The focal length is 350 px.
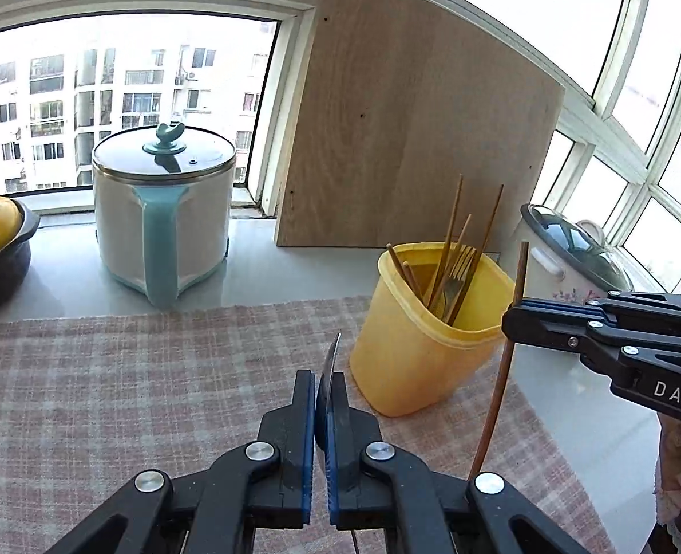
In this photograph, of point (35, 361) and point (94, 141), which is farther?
point (94, 141)

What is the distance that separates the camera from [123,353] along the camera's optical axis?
0.29 m

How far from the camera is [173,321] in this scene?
1.132 feet

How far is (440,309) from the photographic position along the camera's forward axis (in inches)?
14.27

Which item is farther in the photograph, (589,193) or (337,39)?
(589,193)

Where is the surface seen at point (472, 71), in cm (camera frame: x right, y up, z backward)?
(21.8, 33.3, -47.2)

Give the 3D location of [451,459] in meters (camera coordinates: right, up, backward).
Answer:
(0.116, -0.183, -0.311)

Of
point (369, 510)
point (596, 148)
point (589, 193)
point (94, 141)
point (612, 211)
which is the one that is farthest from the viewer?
point (612, 211)

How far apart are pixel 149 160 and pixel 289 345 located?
9.65 inches

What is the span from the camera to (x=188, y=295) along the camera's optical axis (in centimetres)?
38.4

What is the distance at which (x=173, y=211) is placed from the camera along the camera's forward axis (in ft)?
0.93

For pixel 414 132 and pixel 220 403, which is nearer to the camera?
pixel 220 403

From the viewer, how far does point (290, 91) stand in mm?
438

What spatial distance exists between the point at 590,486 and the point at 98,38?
89.7 cm

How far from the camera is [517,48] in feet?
1.84

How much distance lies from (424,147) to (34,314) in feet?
1.91

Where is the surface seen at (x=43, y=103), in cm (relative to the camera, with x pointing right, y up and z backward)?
(-43.0, 26.6, -33.3)

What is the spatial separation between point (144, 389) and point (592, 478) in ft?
1.80

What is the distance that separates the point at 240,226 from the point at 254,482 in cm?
49.4

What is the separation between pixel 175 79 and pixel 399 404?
0.52m

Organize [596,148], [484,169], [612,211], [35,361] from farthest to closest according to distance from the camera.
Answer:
[612,211] > [596,148] > [484,169] > [35,361]

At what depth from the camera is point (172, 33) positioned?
367 mm

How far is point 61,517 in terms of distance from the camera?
156 millimetres
